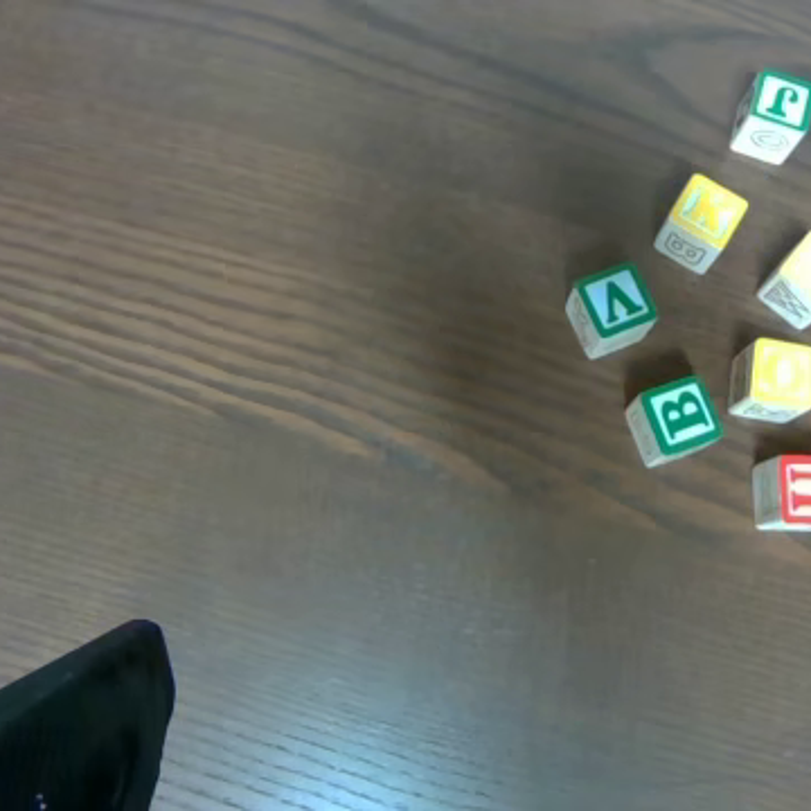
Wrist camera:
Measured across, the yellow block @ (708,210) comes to 3.0 centimeters.
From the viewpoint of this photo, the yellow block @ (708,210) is 34.7 centimeters away.
